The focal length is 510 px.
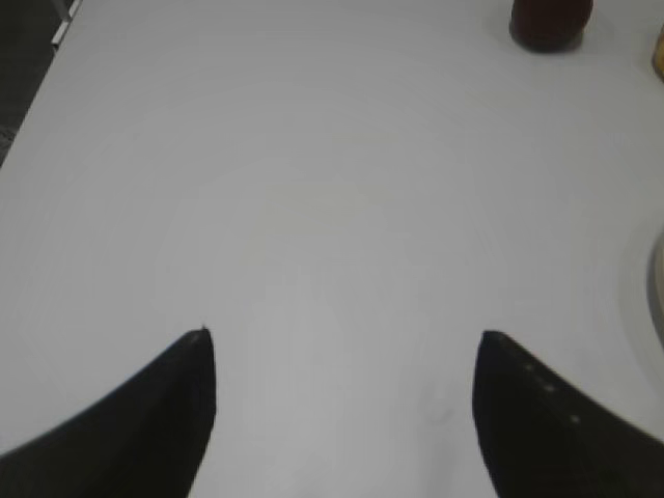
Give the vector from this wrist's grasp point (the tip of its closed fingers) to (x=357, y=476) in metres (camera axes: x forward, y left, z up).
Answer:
(0.183, -0.013, -0.113)

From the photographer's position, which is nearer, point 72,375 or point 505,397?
point 505,397

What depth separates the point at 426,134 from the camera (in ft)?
1.46

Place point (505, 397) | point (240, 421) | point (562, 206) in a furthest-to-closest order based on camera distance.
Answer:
point (562, 206) > point (240, 421) > point (505, 397)

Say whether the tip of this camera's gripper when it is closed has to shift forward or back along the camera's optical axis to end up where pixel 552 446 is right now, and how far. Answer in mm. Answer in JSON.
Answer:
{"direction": "back", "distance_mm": 39}

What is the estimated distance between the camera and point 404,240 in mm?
389

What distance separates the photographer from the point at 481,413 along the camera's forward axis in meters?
0.11

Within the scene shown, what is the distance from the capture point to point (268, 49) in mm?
504

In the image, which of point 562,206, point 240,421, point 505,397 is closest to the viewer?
point 505,397

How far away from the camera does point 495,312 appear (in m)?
0.36

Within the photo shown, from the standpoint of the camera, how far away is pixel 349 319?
0.36 m

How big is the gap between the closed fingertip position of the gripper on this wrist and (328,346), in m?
0.23

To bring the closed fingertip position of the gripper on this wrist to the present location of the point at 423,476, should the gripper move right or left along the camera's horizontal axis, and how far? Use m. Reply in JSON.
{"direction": "right", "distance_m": 0.052}

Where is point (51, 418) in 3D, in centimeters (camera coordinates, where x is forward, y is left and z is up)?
(32.5, 17.7, -11.8)

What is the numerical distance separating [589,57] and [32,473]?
0.56 m

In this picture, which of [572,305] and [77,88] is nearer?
[572,305]

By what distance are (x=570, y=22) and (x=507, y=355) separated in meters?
0.46

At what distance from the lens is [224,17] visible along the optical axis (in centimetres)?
53.1

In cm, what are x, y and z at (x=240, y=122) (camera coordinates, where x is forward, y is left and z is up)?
(45.4, 8.2, 9.7)

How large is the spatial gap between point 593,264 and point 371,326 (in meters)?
0.17

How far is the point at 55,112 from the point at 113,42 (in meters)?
0.10

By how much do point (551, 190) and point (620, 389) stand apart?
15.9 cm

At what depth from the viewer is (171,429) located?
9.4 cm

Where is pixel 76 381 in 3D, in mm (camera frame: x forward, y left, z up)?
(336, 167, -97)

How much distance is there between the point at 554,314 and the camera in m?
0.35

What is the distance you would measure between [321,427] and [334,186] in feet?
0.61

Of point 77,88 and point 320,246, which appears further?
point 77,88
